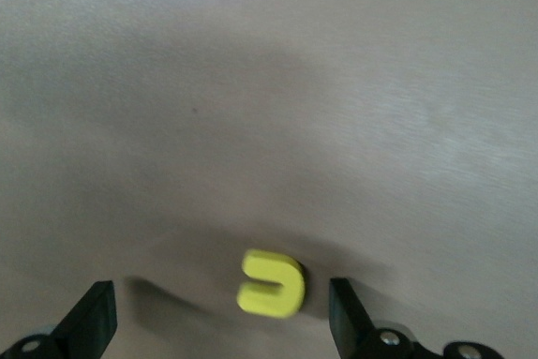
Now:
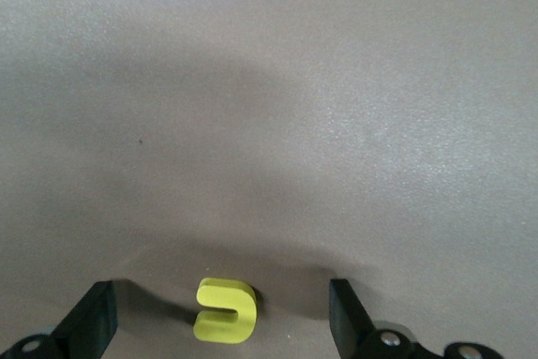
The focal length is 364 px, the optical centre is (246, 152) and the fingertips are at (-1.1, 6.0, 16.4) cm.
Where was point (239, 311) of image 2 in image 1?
[285, 285]
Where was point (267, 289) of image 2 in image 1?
[309, 267]
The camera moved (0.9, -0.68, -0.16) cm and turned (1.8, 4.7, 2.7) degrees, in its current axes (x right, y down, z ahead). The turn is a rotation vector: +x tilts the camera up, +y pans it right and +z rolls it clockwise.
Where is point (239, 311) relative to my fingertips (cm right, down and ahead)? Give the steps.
In image 1: (285, 285)
Lens distortion: small
Corrected for the turn = (285, 285) rotated by (-1.8, -4.7, -2.7) degrees = (262, 296)
Shift in x = 262 - 239 = 23 px
Pixels from centre = 262 - 246 = 16 px
Depth = (focal length * move right - pixels from centre * move ahead) / shift = (364 * 0.9 - 16 * (-0.16)) / 23 = (327.6 - (-2.56)) / 23 = 330.16 / 23 = 14.4 cm
Right of the camera = (x - centre x) * depth / focal length = (239 - 246) * 14.4 / 364 = -0.3 cm
Down from the camera = (y - centre y) * depth / focal length = (311 - 152) * 14.4 / 364 = 6.3 cm
From the fingertips = (right, down, depth) - fingertips = (-0.3, 6.3, 14.4) - (-1.1, 6.0, 16.4) = (0.8, 0.3, -2.0) cm
Would the fingertips close on that exact spot? yes
